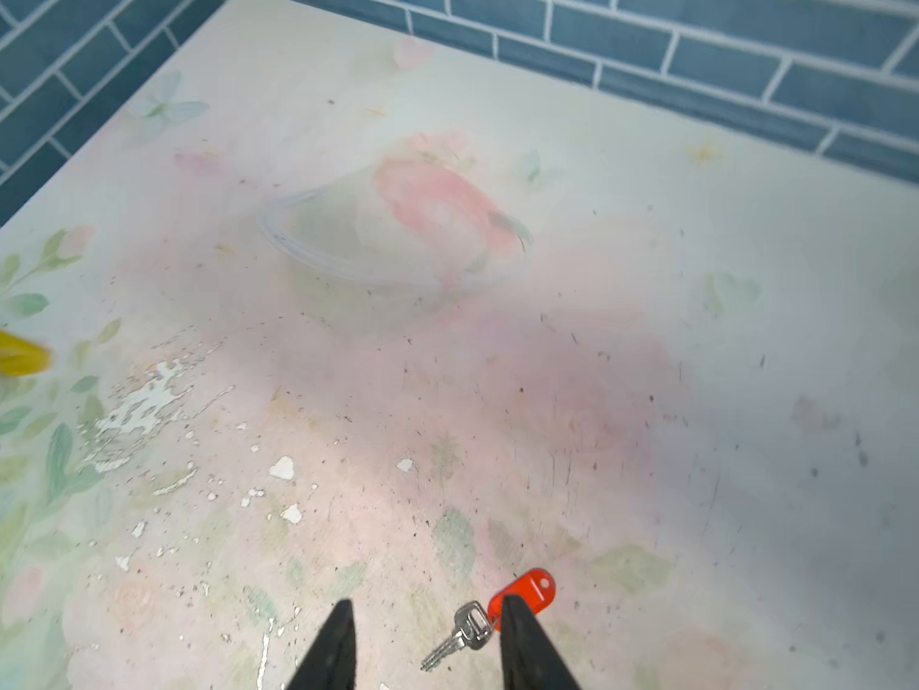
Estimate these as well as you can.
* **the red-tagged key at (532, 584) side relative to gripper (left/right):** Right
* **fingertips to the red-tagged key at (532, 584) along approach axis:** 128 mm
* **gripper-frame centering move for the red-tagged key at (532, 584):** 76 mm right, then 150 mm down
